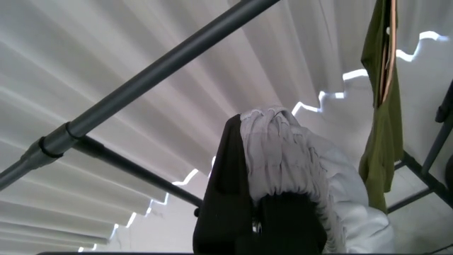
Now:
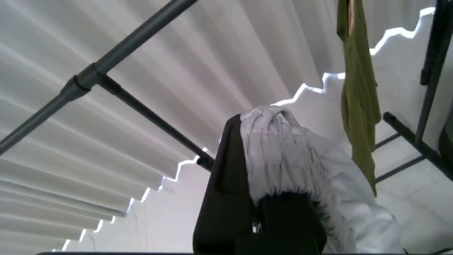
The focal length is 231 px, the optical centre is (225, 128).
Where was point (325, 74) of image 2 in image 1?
[321, 92]
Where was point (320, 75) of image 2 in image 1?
[317, 94]
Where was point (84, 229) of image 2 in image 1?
out of view
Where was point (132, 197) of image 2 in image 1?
[116, 223]
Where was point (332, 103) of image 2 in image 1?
[329, 125]
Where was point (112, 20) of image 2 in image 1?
[97, 40]
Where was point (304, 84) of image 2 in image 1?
[299, 103]
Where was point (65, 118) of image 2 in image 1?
hidden
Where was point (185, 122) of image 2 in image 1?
[176, 145]
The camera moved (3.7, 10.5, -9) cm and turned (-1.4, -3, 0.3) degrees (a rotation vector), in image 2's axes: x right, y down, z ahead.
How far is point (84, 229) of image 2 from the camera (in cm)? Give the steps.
Same point in image 1: out of view, so can't triangulate
Estimated depth ≈ 185.5 cm
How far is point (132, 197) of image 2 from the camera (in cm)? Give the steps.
Same point in image 1: (116, 223)
Lens distortion: small
With the camera's turn undone = (116, 223) rotated by (1.4, 3, -0.3) degrees = (132, 215)
Parallax in y = 215 - 197 = 18 px
Pixels from centre = 215 - 128 = 87 px
Depth = (focal length * move down - pixels from centre * move ahead) / parallax = (231 * 10.5 - 87 * (-9)) / 18 = (2425.5 - (-783)) / 18 = 3208.5 / 18 = 178.2 cm
